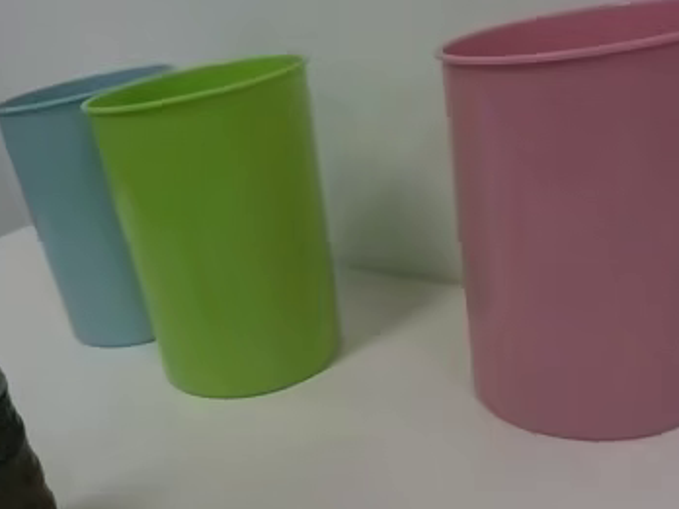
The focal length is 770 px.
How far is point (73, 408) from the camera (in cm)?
62.4
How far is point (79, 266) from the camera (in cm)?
67.9
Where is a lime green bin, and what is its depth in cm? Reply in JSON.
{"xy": [221, 207], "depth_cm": 51.4}
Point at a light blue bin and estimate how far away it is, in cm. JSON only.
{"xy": [51, 153], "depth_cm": 62.6}
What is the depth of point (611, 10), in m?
0.468
